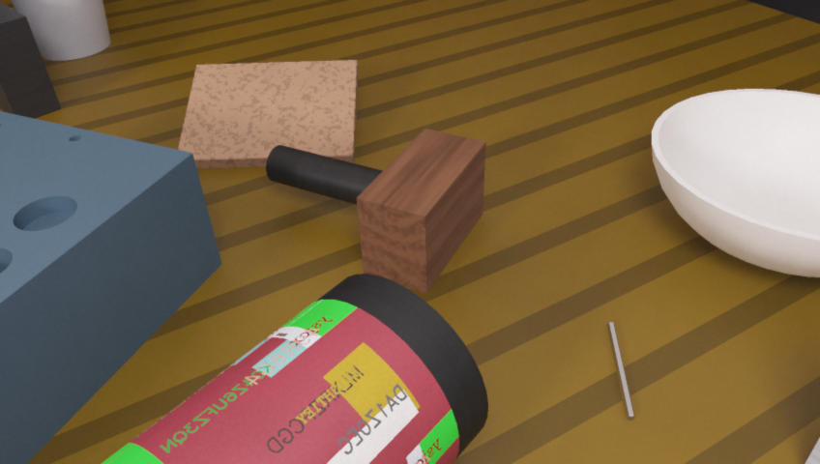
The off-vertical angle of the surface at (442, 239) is 0°.
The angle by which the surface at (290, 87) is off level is 20°.
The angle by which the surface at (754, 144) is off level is 51°.
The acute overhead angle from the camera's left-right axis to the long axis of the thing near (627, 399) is 85°.
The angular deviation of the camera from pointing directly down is 52°.
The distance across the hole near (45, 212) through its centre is 0.022m.
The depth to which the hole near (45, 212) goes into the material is 0.007m.
